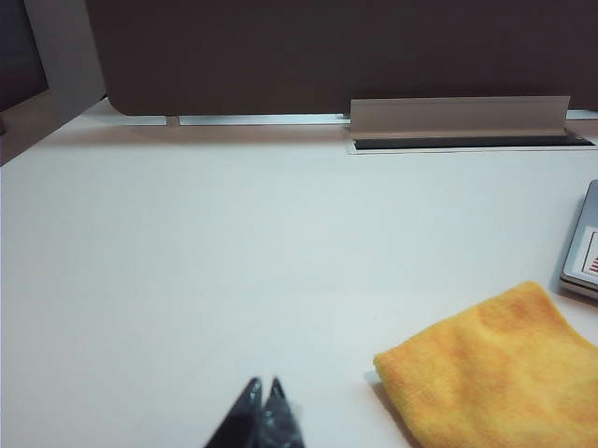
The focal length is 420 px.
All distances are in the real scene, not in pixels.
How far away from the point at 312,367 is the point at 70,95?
10.434 feet

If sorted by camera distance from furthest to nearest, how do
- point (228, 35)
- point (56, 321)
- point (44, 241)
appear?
point (228, 35)
point (44, 241)
point (56, 321)

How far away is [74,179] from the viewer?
1.872 feet

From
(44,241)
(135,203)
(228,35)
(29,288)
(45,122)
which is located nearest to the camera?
(29,288)

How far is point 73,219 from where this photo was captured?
0.47 meters

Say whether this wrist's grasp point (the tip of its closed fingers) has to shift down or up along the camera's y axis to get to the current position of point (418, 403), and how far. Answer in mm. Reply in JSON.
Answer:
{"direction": "down", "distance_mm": 65}

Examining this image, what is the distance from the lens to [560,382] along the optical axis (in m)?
0.26

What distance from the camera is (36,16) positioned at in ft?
8.47

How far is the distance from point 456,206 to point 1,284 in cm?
46.3

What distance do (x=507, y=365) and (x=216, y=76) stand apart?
0.64 m

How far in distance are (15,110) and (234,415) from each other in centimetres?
413.2

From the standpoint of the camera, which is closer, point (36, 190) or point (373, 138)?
point (36, 190)

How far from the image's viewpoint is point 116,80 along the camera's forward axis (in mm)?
731

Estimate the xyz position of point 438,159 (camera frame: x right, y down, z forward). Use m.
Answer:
(0.194, -0.097, 0.625)

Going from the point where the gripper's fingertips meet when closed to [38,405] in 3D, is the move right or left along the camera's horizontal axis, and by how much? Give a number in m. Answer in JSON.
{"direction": "left", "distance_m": 0.159}

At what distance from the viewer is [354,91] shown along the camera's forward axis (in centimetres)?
73.7

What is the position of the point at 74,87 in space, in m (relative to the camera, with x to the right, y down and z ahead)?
(-1.553, -0.922, 2.847)

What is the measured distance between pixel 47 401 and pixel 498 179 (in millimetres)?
534

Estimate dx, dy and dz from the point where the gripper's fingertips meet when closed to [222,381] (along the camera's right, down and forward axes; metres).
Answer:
(-0.046, 0.065, 0.186)

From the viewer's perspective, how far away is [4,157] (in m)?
2.51

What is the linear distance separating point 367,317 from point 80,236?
1.016 ft

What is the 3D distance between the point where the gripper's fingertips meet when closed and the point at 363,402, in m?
0.19

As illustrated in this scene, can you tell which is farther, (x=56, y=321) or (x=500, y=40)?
(x=500, y=40)

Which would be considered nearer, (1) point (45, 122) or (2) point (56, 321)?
(2) point (56, 321)

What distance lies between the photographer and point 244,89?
2.416 feet

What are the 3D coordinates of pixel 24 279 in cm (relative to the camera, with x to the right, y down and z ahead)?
(-25.2, 4.9, 38.0)

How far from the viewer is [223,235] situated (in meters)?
0.44
